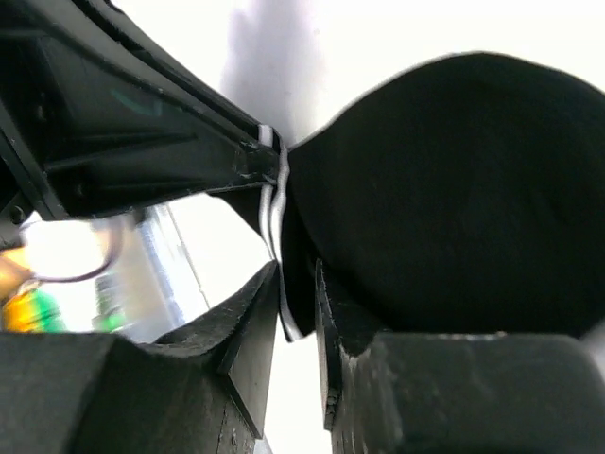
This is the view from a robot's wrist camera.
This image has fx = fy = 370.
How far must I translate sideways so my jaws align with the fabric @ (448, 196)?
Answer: 4.1cm right
